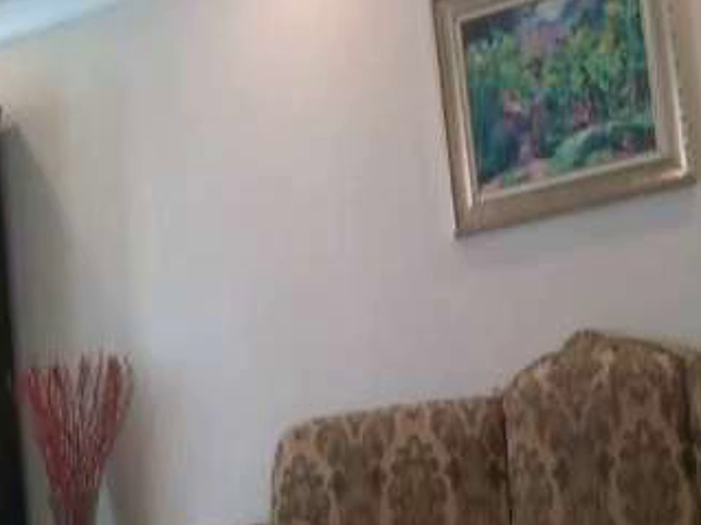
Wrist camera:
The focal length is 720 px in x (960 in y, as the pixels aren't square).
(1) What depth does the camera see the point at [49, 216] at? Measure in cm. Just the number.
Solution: 294
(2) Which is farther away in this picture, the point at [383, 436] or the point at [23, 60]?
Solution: point at [23, 60]
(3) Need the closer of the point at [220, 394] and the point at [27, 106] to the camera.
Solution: point at [220, 394]
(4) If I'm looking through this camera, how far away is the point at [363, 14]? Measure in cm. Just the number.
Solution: 259
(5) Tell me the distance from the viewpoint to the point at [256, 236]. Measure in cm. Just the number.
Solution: 264
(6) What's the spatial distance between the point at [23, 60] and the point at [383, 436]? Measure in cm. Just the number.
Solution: 193
